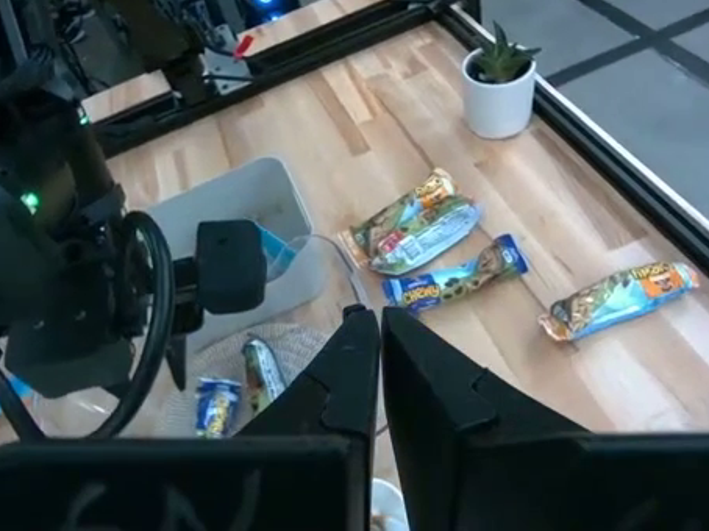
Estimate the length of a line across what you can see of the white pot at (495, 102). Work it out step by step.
True size ≈ 7.1 cm
Opposite edges: (464, 93), (533, 93)
Size in the image = 533 - 464 = 69 px
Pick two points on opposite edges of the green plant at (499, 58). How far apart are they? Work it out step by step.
True size ≈ 4.9 cm
Opposite edges: (483, 49), (524, 72)
Size in the image = √((524 - 483)² + (72 - 49)²) = 47 px
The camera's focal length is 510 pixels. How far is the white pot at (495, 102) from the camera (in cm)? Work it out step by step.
Depth = focal length · true size / size in the image = 510 · 7.1 / 69 = 52.5 cm
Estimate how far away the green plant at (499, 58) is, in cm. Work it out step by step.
Depth = focal length · true size / size in the image = 510 · 4.9 / 47 = 53.2 cm
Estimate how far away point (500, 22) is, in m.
2.165
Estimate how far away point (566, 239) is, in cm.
47.4
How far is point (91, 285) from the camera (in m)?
0.234
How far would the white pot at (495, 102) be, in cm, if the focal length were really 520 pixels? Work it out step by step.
Depth = focal length · true size / size in the image = 520 · 7.1 / 69 = 53.5 cm
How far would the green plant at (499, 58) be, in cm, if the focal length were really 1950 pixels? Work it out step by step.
Depth = focal length · true size / size in the image = 1950 · 4.9 / 47 = 203.3 cm
